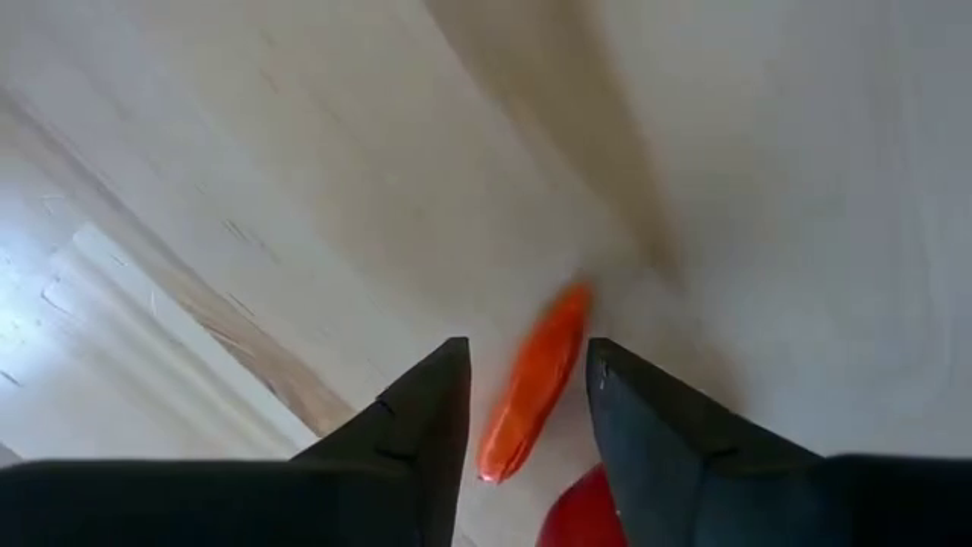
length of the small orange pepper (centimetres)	5
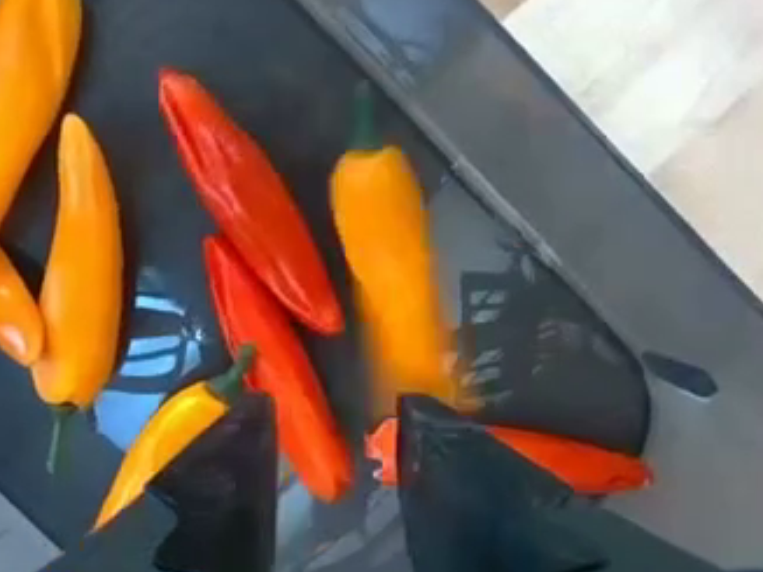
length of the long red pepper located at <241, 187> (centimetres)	6
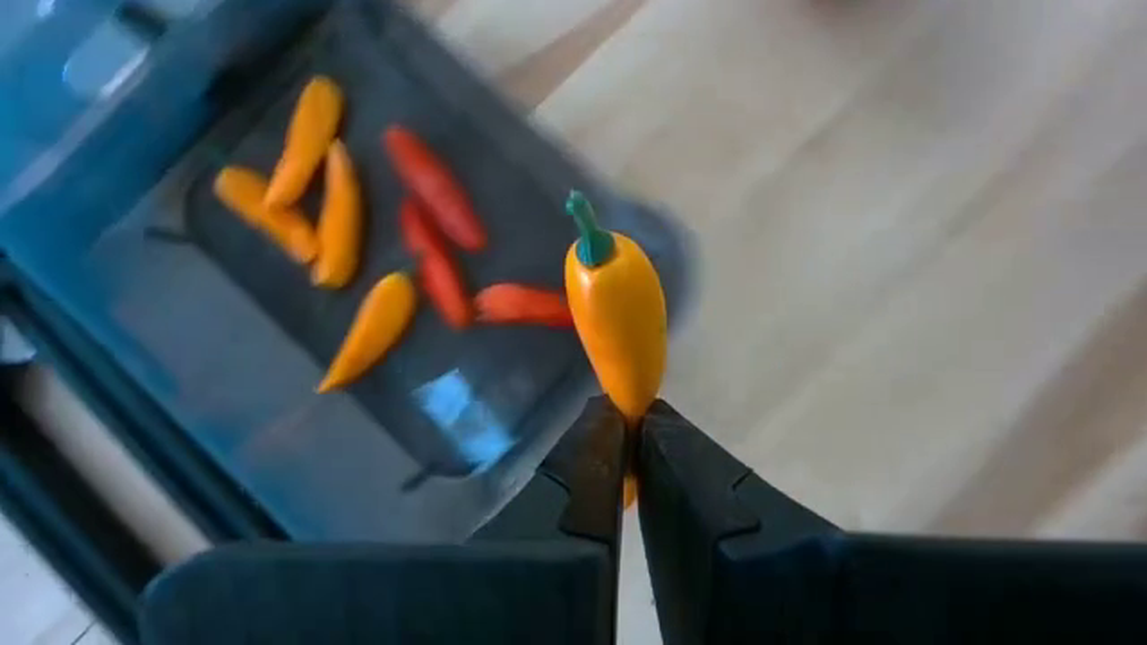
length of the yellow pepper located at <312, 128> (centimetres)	6
